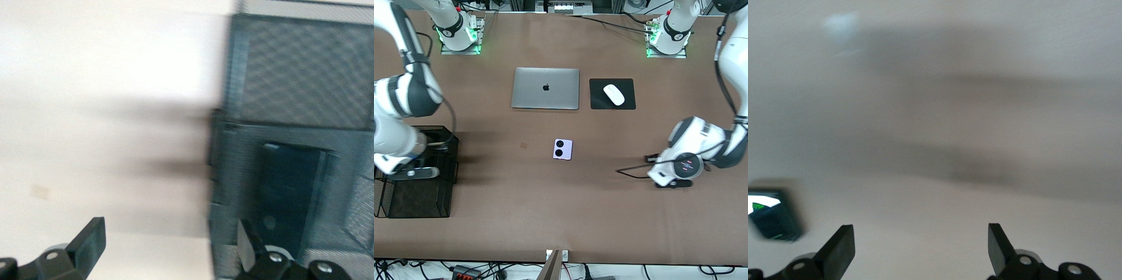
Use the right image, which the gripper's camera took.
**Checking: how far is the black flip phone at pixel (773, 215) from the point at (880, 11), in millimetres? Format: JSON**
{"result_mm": 296}

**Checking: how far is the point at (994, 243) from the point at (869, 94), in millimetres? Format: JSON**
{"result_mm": 159}

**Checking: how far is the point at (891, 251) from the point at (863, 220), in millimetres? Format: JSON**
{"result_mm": 59}

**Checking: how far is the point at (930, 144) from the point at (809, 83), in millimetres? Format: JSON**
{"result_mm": 130}

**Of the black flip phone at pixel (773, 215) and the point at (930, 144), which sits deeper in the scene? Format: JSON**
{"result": "black flip phone at pixel (773, 215)"}

